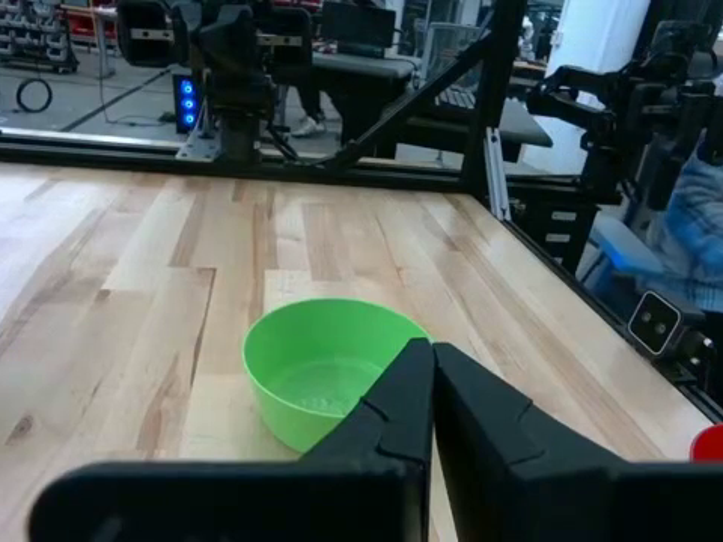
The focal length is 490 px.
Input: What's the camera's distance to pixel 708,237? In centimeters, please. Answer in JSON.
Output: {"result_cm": 78.0}
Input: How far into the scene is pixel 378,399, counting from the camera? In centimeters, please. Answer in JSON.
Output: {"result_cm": 7.6}
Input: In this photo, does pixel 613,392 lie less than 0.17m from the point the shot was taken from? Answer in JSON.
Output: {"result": false}
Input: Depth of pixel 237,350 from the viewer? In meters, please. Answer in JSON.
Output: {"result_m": 0.371}
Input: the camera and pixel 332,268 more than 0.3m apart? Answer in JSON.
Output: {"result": true}
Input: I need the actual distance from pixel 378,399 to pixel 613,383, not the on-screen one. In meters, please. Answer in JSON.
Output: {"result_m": 0.369}
